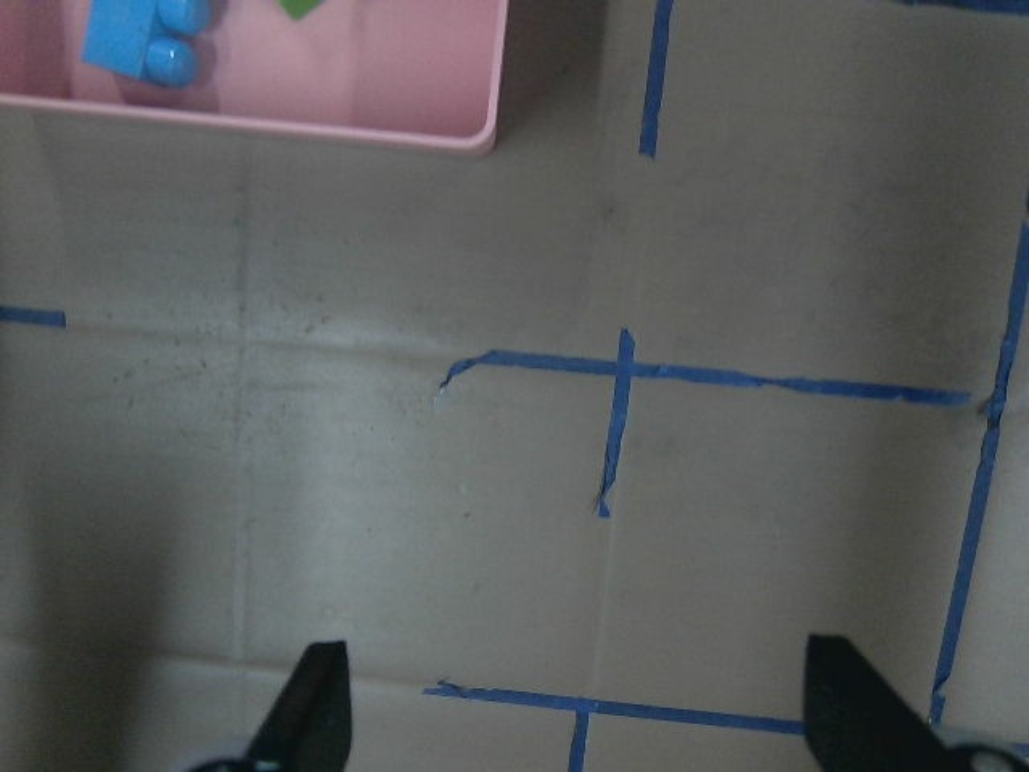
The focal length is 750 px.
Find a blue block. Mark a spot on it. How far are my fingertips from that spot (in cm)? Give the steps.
Where the fingertips would meet: at (572, 655), depth: about 16.0 cm
Blue block: at (134, 36), depth: about 43.2 cm
Forward = object depth - fingertip depth = 43.2 - 16.0 = 27.2 cm
Right of the fingertips: about -23.5 cm
Down from the fingertips: about -26.1 cm
Distance = sqrt(forward^2 + right^2 + down^2) = sqrt(27.2^2 + (-23.5)^2 + (-26.1)^2) = 44.4 cm
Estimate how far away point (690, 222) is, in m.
0.46
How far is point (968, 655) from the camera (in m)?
0.51
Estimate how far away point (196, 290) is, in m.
0.49
